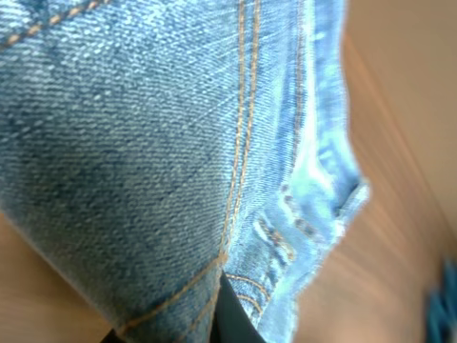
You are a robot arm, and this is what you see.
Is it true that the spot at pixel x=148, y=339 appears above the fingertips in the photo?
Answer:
no
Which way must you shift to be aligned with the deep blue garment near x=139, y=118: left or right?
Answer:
left
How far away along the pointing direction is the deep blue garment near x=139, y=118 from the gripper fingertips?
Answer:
0.8 in
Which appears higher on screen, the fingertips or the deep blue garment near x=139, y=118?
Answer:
the deep blue garment near x=139, y=118
